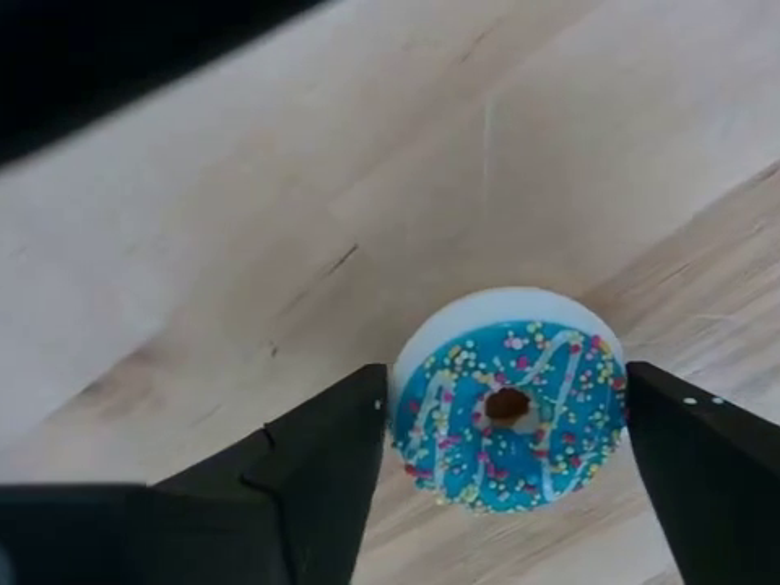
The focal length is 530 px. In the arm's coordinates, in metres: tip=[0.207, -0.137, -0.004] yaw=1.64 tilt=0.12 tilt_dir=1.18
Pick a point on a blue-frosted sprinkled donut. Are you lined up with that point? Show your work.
Blue-frosted sprinkled donut: at (506, 418)
Where the gripper would land: (511, 390)
Error right in the picture ≈ -0.002 m
Error up in the picture ≈ -0.001 m
Picture right, in the arm's axes = (cos(yaw), sin(yaw)) = (cos(1.64), sin(1.64)) = (-0.069, 0.998)
Picture up, in the arm's axes = (-sin(yaw), cos(yaw)) = (-0.998, -0.069)
Move = error right · picture right + error up · picture up = -0.002 · (-0.069, 0.998) + (-0.001) · (-0.998, -0.069) = (0.001, -0.002) m
Target = tip + move = (0.207, -0.137) + (0.001, -0.002) = (0.208, -0.139) m
Length of the move = √(0.001² + (-0.002)²) = 0.002 m
Lined up (within 0.02 m)? 0.002 < 0.02, so yes
